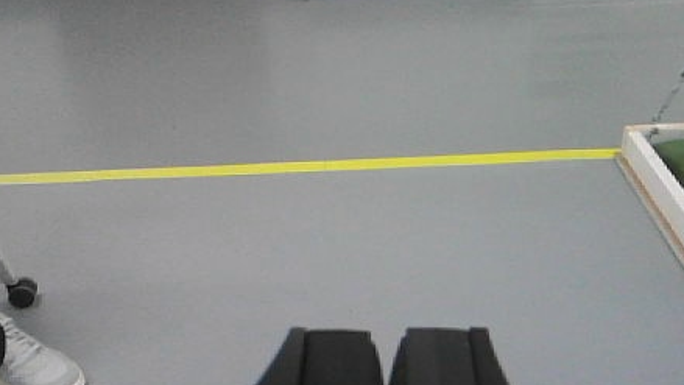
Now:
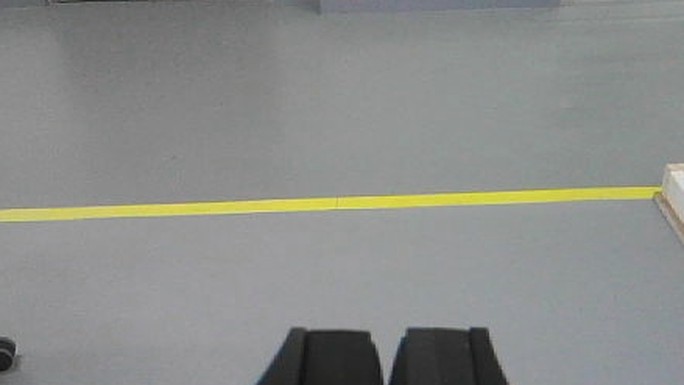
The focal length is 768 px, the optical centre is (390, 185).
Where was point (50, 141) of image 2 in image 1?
[57, 115]
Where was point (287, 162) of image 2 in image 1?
[279, 131]
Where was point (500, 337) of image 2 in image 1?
[473, 273]
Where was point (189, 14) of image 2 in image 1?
[183, 1]
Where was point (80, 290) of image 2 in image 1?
[92, 241]
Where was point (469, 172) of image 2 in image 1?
[447, 138]
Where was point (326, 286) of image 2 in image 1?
[316, 234]
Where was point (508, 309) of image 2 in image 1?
[480, 251]
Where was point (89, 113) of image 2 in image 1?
[92, 90]
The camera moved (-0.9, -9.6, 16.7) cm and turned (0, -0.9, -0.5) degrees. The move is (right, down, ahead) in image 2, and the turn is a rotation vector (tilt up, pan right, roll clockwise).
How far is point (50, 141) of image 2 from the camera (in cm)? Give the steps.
In image 1: (57, 115)
Lens distortion: small
Corrected for the turn = (57, 115) rotated by (0, 0.9, 0.5) degrees = (72, 113)
Parallax in y = 113 - 141 = -28 px
Pixels from centre = 113 - 185 = -72 px
Depth = (focal length * move down - pixels from centre * move ahead) / parallax = (768 * (-9.6) - (-72) * 16.7) / (-28) = (-7372.8 - (-1202.4)) / (-28) = -6170.4 / (-28) = 220.4 cm
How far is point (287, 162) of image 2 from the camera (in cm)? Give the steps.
In image 1: (279, 131)
Lens distortion: small
Corrected for the turn = (279, 131) rotated by (0, 0.9, 0.5) degrees = (292, 130)
Parallax in y = 130 - 162 = -32 px
Pixels from centre = 130 - 185 = -55 px
Depth = (focal length * move down - pixels from centre * move ahead) / parallax = (768 * (-9.6) - (-55) * 16.7) / (-32) = (-7372.8 - (-918.5)) / (-32) = -6454.3 / (-32) = 201.7 cm
